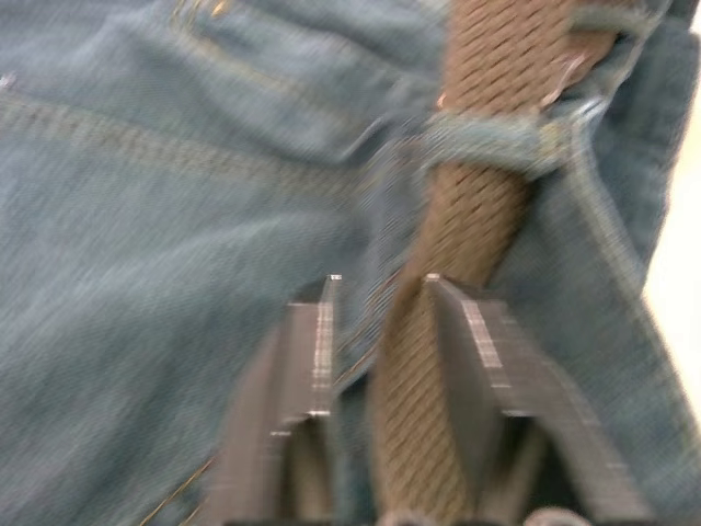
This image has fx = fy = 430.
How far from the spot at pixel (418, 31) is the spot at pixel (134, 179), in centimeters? 13.6 cm
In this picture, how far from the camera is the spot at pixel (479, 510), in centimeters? 6.8 cm
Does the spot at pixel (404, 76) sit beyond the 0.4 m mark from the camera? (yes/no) no
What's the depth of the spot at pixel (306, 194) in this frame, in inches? 5.9 in
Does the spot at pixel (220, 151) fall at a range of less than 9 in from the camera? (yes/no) yes
